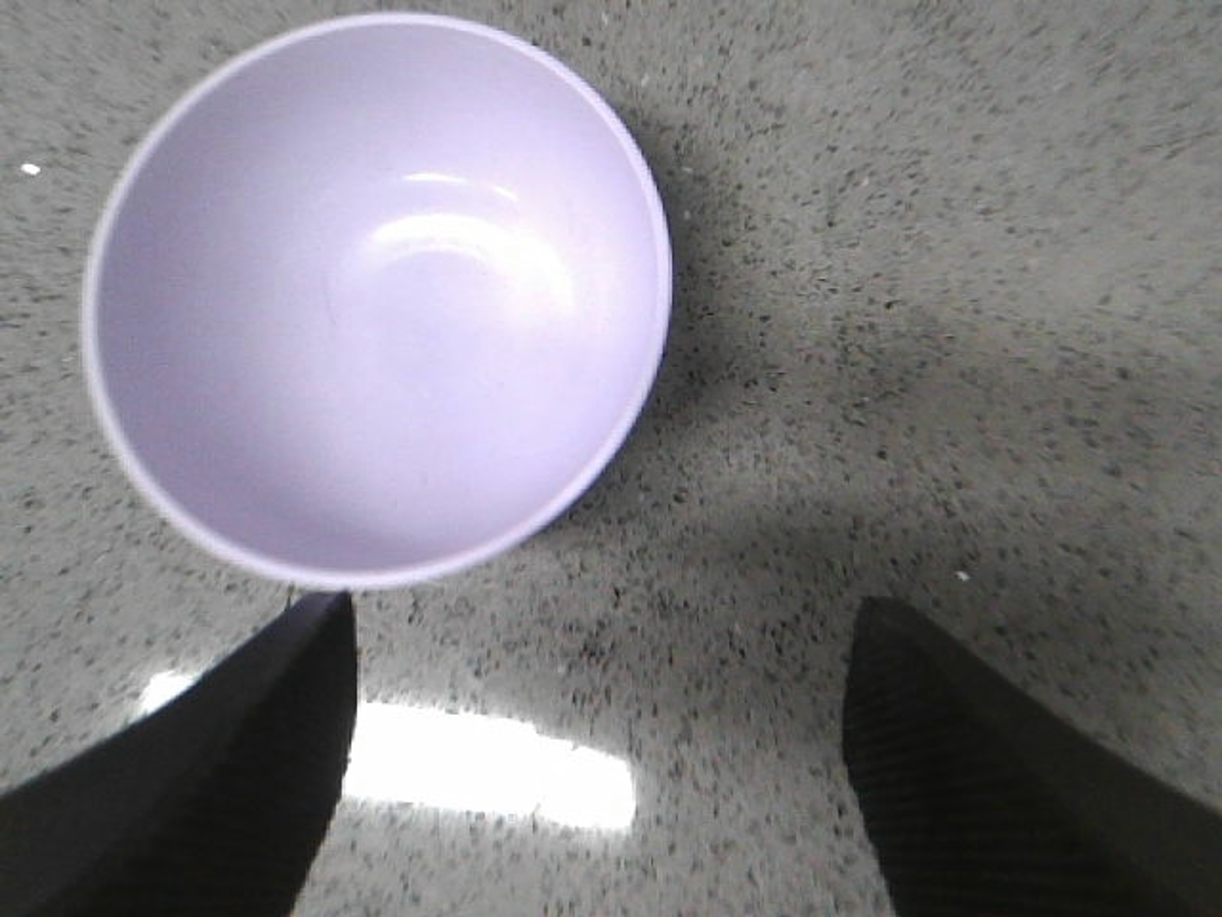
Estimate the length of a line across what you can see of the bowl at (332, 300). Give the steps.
Actual span ≈ 13.5 cm
Edge pixels: (84, 300), (669, 300)
Apparent span = 669 − 84 = 585 px
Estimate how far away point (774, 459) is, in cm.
26.3
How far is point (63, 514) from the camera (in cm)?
27.4
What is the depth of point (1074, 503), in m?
0.255
